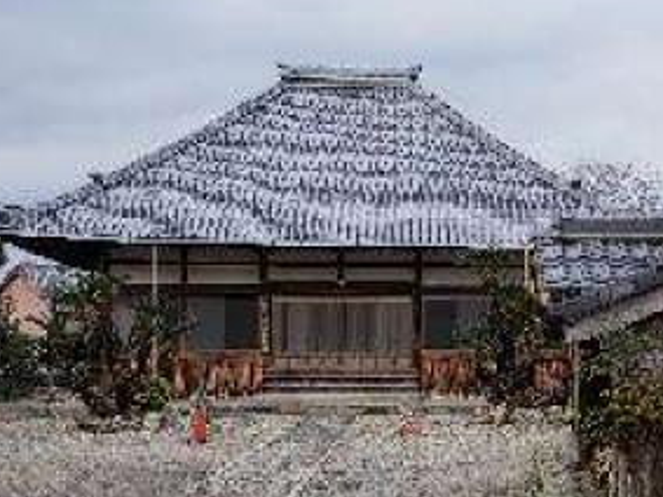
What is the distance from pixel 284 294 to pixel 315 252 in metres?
1.06

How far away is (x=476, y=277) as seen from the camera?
2459 cm

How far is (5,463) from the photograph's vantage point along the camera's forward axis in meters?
16.7

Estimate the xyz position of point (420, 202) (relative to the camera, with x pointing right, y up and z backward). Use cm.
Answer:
(184, 94, -2605)

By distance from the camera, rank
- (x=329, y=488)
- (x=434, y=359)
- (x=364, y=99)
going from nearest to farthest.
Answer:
(x=329, y=488) < (x=434, y=359) < (x=364, y=99)

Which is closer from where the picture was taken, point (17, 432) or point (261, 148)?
point (17, 432)

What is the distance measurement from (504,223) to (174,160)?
7.21m

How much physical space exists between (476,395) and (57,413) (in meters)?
7.56

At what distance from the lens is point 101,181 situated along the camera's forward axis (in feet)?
86.8

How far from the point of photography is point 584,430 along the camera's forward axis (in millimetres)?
9117

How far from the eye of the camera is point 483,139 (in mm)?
29342

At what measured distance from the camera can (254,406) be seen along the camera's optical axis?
73.3 feet

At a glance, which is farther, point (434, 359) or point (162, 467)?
point (434, 359)

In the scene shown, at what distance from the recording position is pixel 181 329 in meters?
22.6

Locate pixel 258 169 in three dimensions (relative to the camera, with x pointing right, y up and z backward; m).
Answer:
(-1.52, 1.65, -27.26)

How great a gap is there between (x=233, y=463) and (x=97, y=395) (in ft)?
16.8

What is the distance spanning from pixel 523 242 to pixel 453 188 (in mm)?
3091

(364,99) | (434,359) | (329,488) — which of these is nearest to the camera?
(329,488)

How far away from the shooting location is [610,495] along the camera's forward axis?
9038mm

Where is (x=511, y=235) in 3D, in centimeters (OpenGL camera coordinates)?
(357, 26, -2484)

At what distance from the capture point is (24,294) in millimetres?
50697

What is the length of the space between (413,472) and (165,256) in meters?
11.7
